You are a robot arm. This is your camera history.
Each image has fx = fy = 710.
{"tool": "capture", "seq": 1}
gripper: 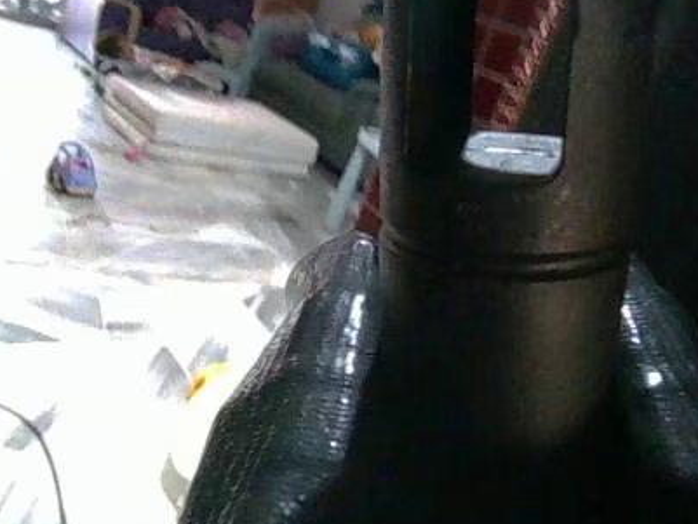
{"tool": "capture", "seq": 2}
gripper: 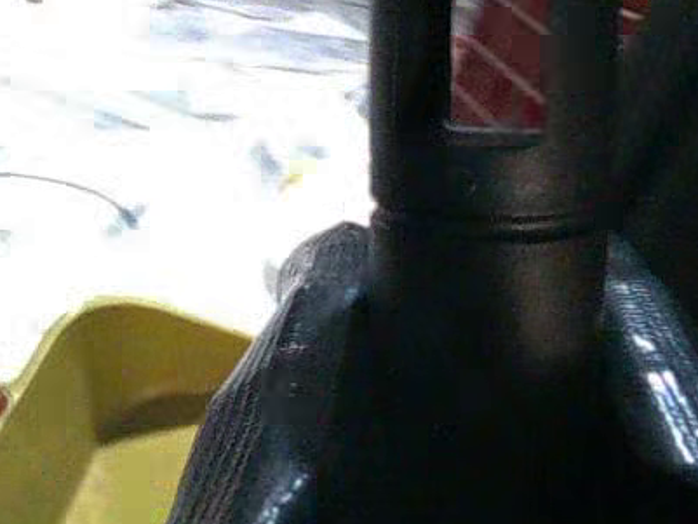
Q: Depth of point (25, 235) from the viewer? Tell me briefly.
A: The camera is 1.168 m from point (25, 235).
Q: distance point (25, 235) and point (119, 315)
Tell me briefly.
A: Approximately 0.744 m.
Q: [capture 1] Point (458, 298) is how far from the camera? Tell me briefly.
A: About 0.060 m from the camera.
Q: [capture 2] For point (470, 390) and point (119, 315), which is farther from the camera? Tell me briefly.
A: Point (119, 315) is deeper.
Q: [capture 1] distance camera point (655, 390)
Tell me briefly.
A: Looks like 0.059 m.
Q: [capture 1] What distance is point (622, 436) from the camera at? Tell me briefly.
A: Looks like 0.060 m.
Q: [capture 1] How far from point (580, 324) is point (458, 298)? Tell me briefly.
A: Roughly 0.011 m in a straight line.
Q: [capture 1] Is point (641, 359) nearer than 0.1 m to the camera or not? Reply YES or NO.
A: YES
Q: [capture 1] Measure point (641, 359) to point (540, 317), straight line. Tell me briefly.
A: Around 0.011 m.
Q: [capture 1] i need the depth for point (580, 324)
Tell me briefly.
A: Close to 0.061 m.
